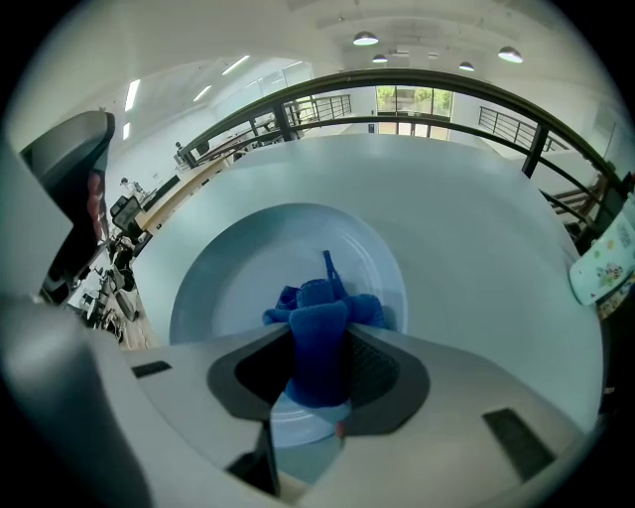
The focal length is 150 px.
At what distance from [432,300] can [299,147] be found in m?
0.601

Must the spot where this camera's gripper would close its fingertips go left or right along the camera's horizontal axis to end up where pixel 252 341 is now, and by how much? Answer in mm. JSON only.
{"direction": "left", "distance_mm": 26}

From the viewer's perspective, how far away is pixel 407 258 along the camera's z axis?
15.0 centimetres

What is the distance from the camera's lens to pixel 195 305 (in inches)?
6.03

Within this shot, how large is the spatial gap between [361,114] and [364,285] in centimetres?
738.8

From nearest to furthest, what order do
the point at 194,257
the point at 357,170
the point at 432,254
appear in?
the point at 432,254, the point at 194,257, the point at 357,170

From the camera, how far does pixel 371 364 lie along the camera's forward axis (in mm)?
62

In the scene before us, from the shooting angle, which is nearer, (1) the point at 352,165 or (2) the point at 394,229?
(2) the point at 394,229

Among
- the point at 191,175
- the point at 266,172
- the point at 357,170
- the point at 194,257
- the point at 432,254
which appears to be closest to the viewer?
the point at 432,254

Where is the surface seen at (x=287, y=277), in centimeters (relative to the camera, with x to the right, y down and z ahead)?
(-3.3, 3.7, 16.5)

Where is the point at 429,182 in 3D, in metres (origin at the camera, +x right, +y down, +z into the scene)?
(0.216, -0.121, 0.229)

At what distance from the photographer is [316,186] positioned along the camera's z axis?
0.283 m

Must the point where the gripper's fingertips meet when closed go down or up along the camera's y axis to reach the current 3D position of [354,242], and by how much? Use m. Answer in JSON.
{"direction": "up", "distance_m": 0.056}

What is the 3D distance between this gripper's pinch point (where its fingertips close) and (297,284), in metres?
0.053

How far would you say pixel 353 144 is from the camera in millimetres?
412

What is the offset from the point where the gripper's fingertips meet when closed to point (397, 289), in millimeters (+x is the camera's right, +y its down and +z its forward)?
(75, -16, 5)

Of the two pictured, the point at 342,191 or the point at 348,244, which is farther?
the point at 342,191

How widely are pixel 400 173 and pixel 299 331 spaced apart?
0.326 metres

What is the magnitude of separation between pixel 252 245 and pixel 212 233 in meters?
0.132

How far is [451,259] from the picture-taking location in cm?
13.5

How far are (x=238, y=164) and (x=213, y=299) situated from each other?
24.58 inches

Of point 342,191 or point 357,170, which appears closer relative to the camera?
point 342,191

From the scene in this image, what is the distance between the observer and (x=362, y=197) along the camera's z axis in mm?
231

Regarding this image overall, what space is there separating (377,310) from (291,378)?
8.3 centimetres

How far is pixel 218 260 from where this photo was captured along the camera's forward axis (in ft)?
0.625

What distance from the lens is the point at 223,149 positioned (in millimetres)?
1034

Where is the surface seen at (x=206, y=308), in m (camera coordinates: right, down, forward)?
(-0.141, 0.081, 0.156)
